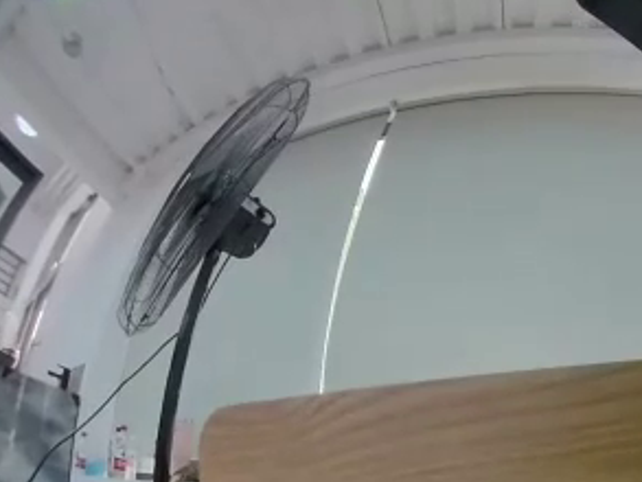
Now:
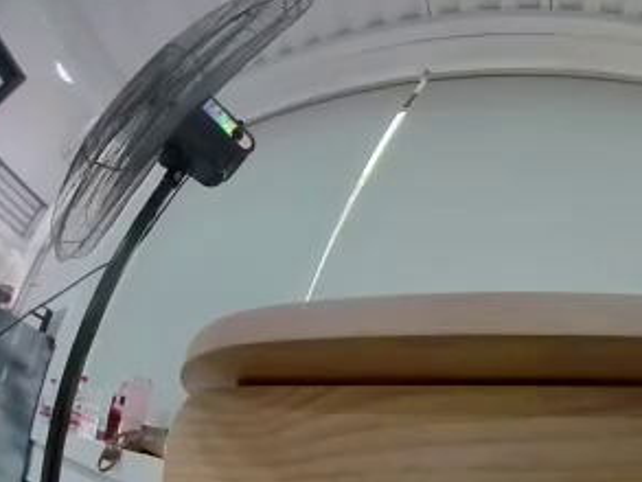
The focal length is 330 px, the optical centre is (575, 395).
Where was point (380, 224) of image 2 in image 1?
[378, 257]
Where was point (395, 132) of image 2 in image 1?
[377, 163]
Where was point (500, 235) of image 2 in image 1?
[484, 259]
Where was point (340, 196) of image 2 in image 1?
[337, 231]
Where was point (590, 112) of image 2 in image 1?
[551, 128]
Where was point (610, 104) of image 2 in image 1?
[568, 116]
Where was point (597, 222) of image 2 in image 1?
[564, 238]
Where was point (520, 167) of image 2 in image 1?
[493, 192]
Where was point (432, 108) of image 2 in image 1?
[406, 137]
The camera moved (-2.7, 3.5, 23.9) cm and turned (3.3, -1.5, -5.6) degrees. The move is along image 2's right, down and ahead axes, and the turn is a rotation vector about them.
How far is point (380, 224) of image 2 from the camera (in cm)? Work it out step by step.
In image 1: (378, 257)
Lens distortion: too large to triangulate
Depth ≈ 100.0 cm
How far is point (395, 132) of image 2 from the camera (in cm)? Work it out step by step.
In image 1: (377, 163)
Lens distortion: too large to triangulate
Depth ≈ 119.8 cm
